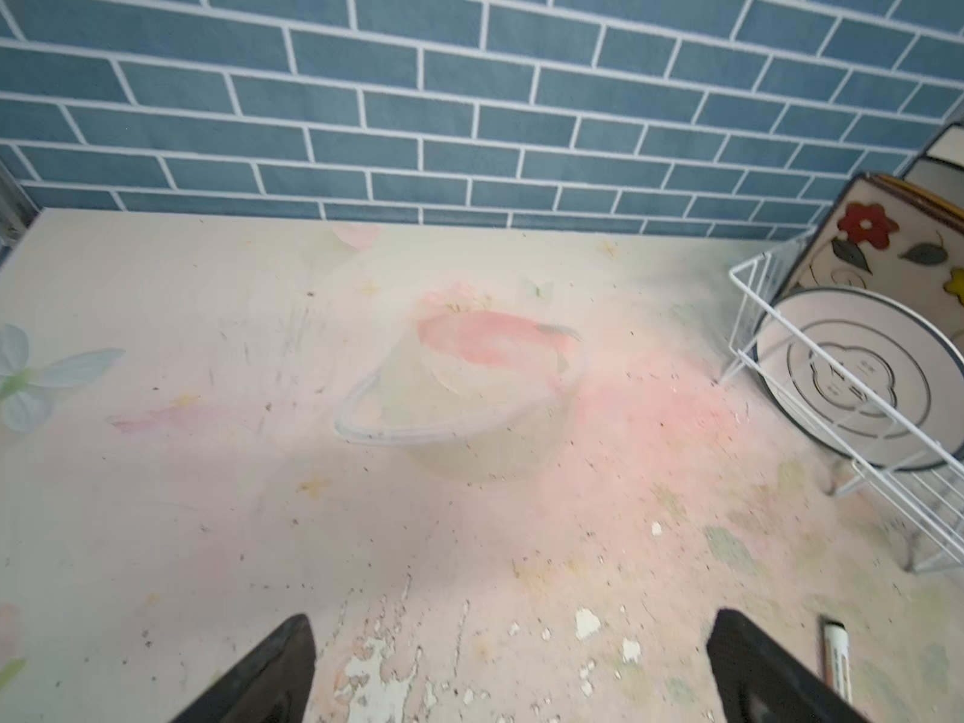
Please determine whether the floral plate located at (948, 293) exceeds 0.7 metres in straight-line distance from the gripper's fingertips. No
Gripper fingertips to the small round plate located at (901, 358), straight line: more than 0.2 metres? Yes
